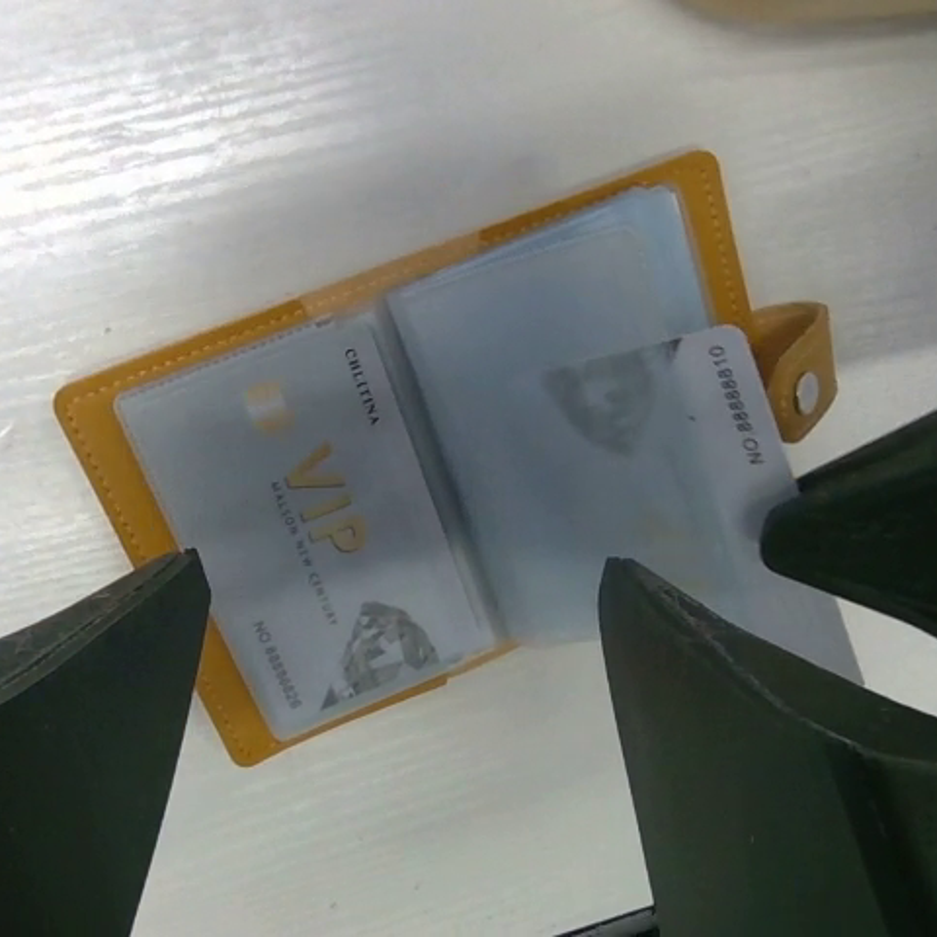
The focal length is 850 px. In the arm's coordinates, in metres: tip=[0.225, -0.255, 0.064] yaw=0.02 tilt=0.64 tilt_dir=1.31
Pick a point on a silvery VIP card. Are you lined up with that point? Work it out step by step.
Silvery VIP card: at (266, 434)
Going straight down, the gripper lands at: (371, 492)
Gap right in the image ≈ -0.024 m
Gap up in the image ≈ 0.014 m
Image right, in the arm's axes = (cos(yaw), sin(yaw)) = (cos(0.02), sin(0.02)) = (1.000, 0.020)
Image up, in the arm's axes = (-sin(yaw), cos(yaw)) = (-0.020, 1.000)
Move = gap right × image right + gap up × image up = -0.024 × (1.000, 0.020) + 0.014 × (-0.020, 1.000) = (-0.024, 0.014) m
New position = tip + move = (0.225, -0.255) + (-0.024, 0.014) = (0.201, -0.241) m
Distance to move = √((-0.024)² + 0.014²) = 0.028 m
Lined up (within 0.02 m)? 0.028 ≥ 0.02, so no
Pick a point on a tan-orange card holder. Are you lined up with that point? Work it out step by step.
Tan-orange card holder: at (789, 340)
Going straight down, the gripper lands at: (371, 492)
Gap right in the image ≈ 0.097 m
Gap up in the image ≈ 0.033 m
Image right, in the arm's axes = (cos(yaw), sin(yaw)) = (cos(0.02), sin(0.02)) = (1.000, 0.020)
Image up, in the arm's axes = (-sin(yaw), cos(yaw)) = (-0.020, 1.000)
Move = gap right × image right + gap up × image up = 0.097 × (1.000, 0.020) + 0.033 × (-0.020, 1.000) = (0.096, 0.035) m
New position = tip + move = (0.225, -0.255) + (0.096, 0.035) = (0.321, -0.220) m
Distance to move = √(0.096² + 0.035²) = 0.102 m
Lined up (within 0.02 m)? 0.102 ≥ 0.02, so no
